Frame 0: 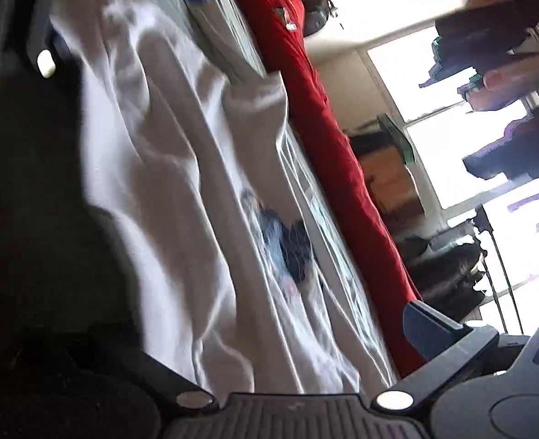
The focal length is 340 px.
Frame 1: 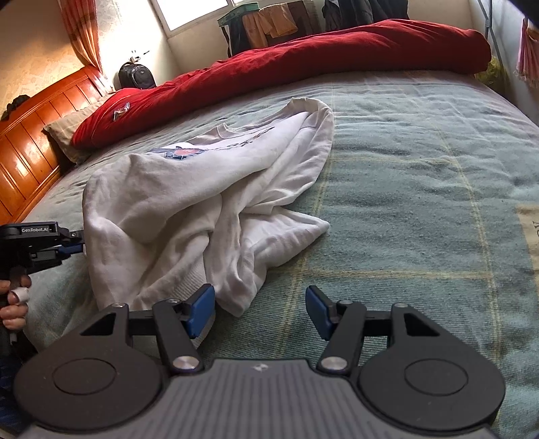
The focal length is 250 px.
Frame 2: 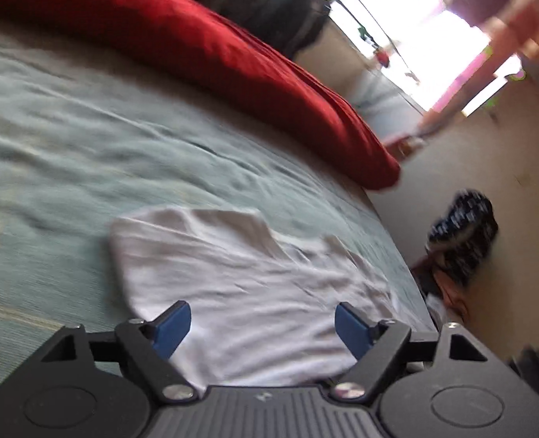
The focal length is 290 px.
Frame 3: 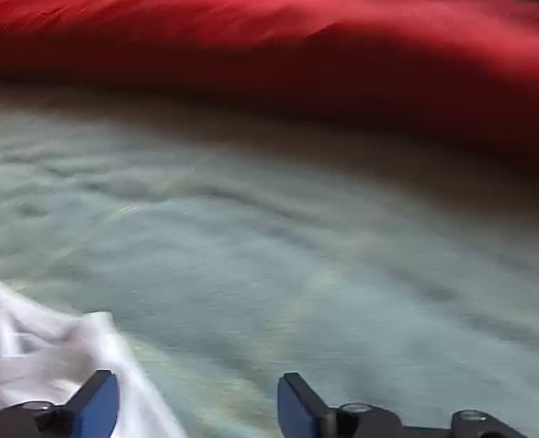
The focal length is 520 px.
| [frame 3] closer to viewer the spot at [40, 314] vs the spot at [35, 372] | The spot at [35, 372] |
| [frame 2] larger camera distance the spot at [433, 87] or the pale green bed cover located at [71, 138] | The spot at [433, 87] |
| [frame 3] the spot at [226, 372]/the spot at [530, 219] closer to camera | The spot at [226, 372] |
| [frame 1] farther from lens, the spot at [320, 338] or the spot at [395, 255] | The spot at [395, 255] |
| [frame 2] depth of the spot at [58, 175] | 18 cm |
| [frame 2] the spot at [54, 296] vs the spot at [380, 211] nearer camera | The spot at [54, 296] |
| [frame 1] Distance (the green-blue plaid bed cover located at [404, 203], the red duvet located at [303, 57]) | 61 cm |
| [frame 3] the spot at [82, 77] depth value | 63 cm |
